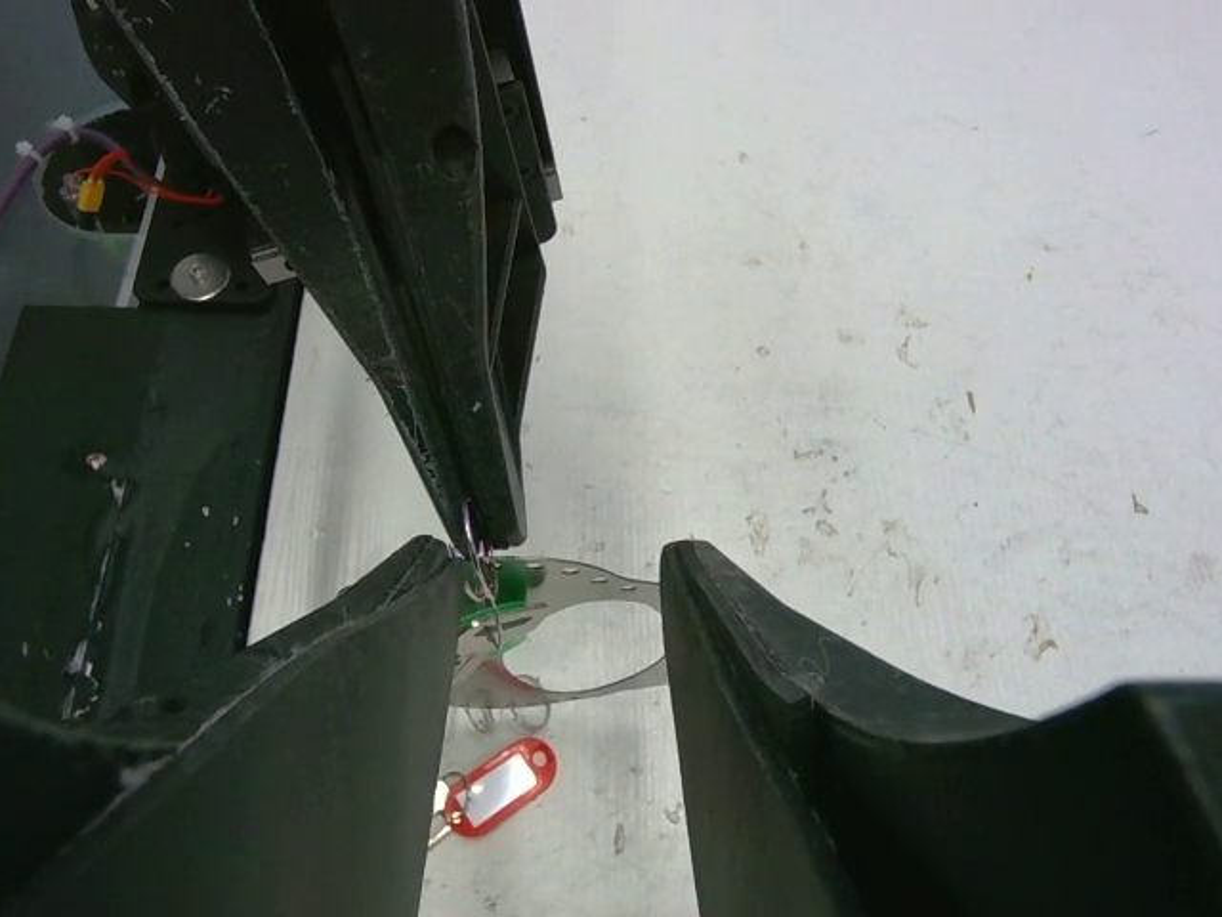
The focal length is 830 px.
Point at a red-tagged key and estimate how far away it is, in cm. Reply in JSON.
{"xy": [503, 788], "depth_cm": 33.0}
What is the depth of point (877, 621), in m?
0.37
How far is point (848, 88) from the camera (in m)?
0.52
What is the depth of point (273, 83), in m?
0.14
